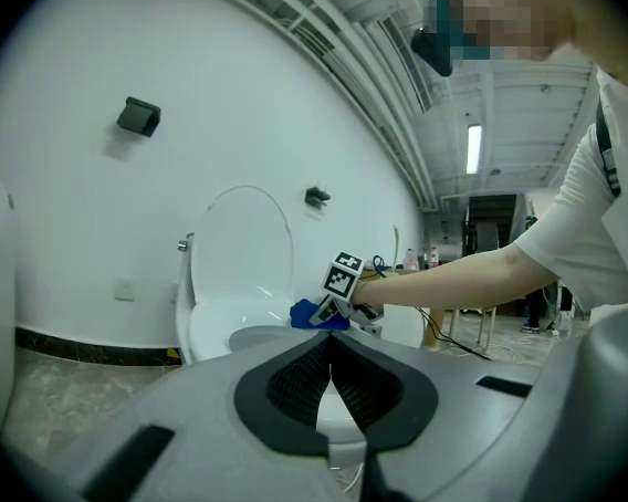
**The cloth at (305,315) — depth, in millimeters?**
406 mm

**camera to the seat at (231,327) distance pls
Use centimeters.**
34.1 cm

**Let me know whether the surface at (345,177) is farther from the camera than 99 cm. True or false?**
True

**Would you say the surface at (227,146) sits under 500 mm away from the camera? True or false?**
False

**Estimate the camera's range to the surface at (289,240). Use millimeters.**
652 mm

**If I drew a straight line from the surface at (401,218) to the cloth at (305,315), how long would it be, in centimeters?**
286.8 cm

